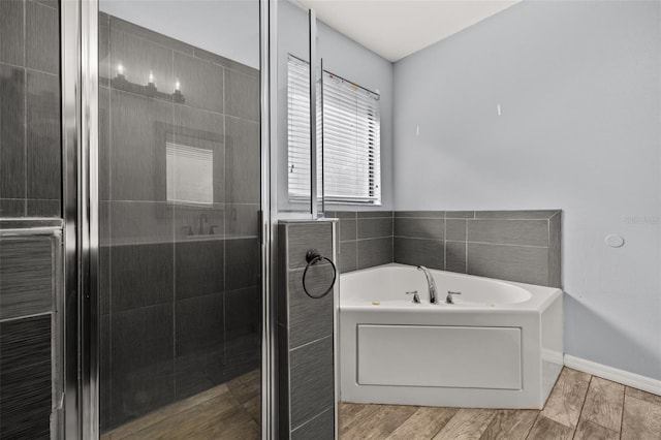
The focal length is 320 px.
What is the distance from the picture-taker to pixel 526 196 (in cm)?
243

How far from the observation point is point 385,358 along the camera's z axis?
182 centimetres

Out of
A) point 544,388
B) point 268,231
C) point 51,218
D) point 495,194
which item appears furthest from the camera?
point 495,194

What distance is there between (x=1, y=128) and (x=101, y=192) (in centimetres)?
23

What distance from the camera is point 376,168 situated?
3094 mm

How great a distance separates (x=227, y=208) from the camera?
3.61 ft

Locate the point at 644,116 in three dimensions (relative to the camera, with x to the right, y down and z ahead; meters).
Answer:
(1.89, -0.62, 1.94)

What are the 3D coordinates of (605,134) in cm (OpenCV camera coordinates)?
(177, -55, 208)

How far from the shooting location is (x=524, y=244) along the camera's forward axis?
7.84ft

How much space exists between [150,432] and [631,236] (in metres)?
2.66

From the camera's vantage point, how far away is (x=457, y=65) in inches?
110

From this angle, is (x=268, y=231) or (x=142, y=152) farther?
(x=268, y=231)

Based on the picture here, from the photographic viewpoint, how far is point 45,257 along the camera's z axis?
79 centimetres

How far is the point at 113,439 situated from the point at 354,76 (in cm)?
286

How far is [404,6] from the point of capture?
7.98ft

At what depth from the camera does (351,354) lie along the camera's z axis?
1847 millimetres

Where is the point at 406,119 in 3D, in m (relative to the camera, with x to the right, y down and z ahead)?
(0.74, -0.98, 3.14)

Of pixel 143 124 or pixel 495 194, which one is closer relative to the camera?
pixel 143 124

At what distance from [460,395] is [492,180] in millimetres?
1641

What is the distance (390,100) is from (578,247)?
204 cm

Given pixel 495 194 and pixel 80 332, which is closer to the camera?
pixel 80 332

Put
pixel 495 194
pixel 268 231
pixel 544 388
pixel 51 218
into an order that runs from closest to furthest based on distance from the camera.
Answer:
pixel 51 218
pixel 268 231
pixel 544 388
pixel 495 194

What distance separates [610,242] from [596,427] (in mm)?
1101
